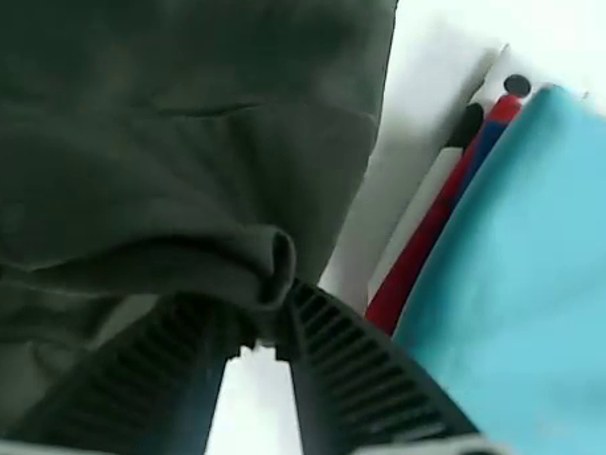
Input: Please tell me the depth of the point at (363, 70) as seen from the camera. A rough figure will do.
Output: About 22 cm.
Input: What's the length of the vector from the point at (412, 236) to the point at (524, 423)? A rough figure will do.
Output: About 8 cm.
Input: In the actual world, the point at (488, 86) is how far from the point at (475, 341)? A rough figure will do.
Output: About 11 cm.
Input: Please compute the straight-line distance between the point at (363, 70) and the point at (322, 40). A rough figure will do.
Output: About 2 cm.
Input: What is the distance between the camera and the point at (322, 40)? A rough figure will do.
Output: About 22 cm.
